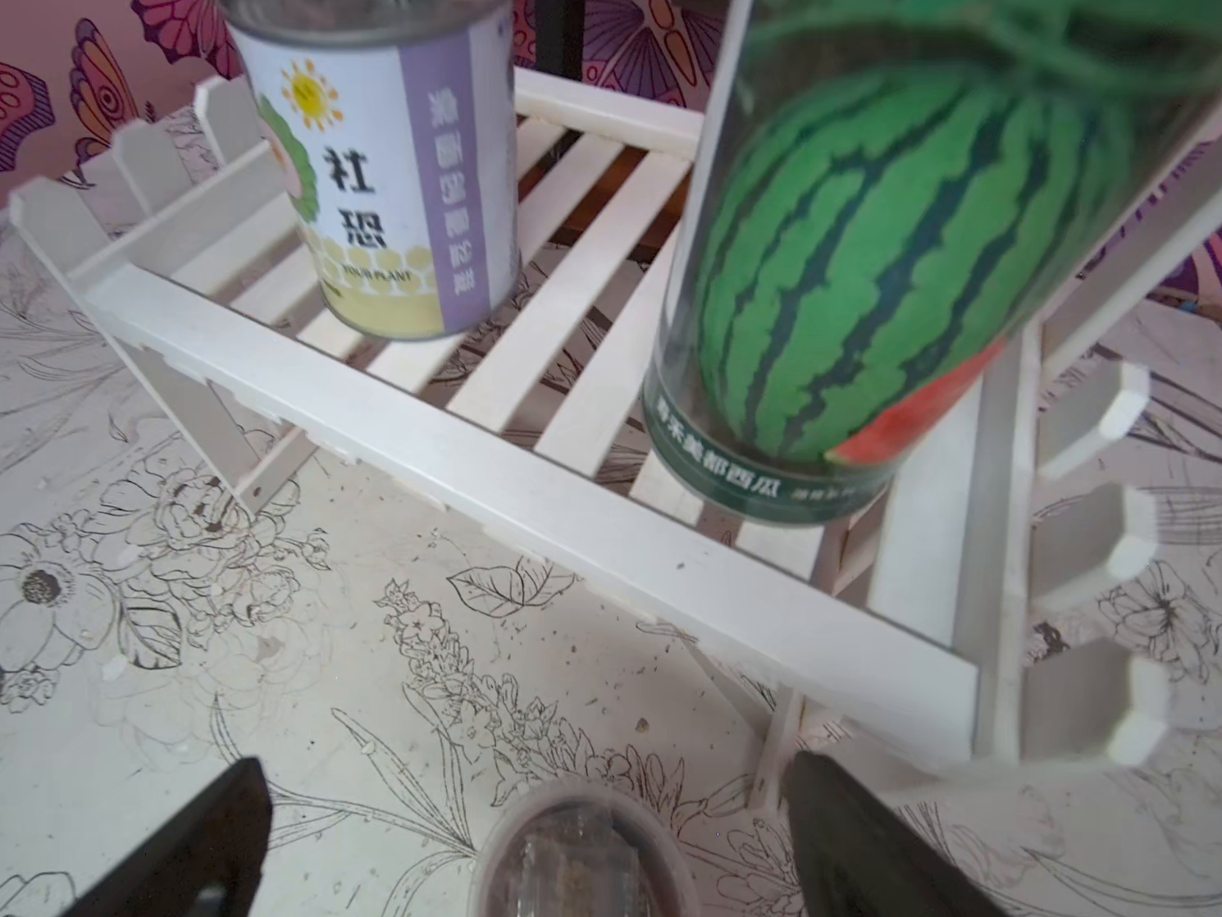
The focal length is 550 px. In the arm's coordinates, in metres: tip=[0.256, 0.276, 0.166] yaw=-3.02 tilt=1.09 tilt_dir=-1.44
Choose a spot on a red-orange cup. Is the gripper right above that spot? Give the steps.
Red-orange cup: pixel (580, 879)
Spot straight below the gripper: (536, 844)
Offset right in the image: about 0.013 m
Offset up in the image: about -0.009 m
Image right, in the arm's axes = (cos(yaw), sin(yaw)) = (cos(-3.02), sin(-3.02)) = (-0.993, -0.121)
Image up, in the arm's axes = (-sin(yaw), cos(yaw)) = (0.121, -0.993)
Move = offset right * image right + offset up * image up = 0.013 * (-0.993, -0.121) + (-0.009) * (0.121, -0.993) = (-0.014, 0.007) m
New position = tip + move = (0.256, 0.276) + (-0.014, 0.007) = (0.242, 0.283) m
Distance to move = sqrt((-0.014)^2 + 0.007^2) = 0.016 m
Lined up (within 0.02 m)? 0.016 < 0.02, so yes
